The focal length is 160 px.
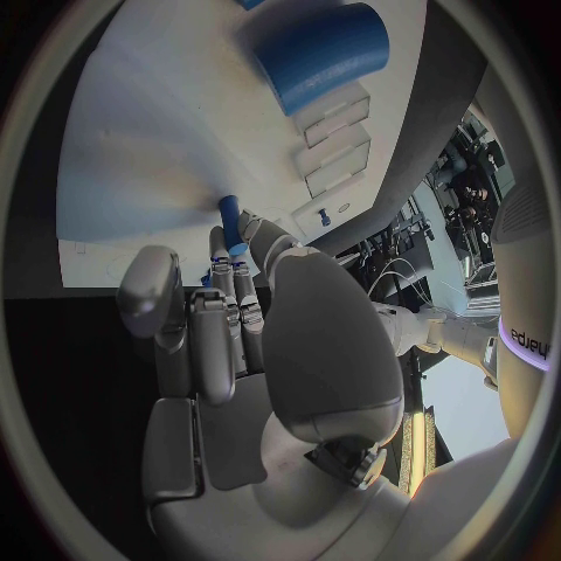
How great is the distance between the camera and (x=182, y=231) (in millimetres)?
147

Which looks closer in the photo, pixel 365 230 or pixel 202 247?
pixel 202 247

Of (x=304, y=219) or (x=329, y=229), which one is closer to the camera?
(x=304, y=219)

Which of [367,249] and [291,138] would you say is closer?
[291,138]

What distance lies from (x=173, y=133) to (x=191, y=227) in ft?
0.292

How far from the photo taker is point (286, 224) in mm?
229

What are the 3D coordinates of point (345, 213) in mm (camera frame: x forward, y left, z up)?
(274, -131, 102)

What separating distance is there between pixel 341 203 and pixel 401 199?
0.969 ft

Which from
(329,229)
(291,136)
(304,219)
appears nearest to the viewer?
(291,136)

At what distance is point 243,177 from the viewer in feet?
0.405

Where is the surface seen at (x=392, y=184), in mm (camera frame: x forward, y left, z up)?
(246, -235, 156)

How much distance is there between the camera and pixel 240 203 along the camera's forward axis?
152 mm

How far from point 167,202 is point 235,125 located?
0.243 feet

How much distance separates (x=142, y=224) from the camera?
10.7 centimetres

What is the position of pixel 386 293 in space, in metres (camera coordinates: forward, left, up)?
(1.473, -1.199, -0.126)

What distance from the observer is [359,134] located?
98mm

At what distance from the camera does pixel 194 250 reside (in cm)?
18.8

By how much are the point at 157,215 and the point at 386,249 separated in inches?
37.93

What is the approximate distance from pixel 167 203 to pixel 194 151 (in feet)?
0.153

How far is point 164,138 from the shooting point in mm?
65

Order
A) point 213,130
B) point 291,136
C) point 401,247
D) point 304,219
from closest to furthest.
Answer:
point 213,130
point 291,136
point 304,219
point 401,247

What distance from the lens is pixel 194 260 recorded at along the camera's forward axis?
208mm

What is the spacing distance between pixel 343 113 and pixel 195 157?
0.107 meters
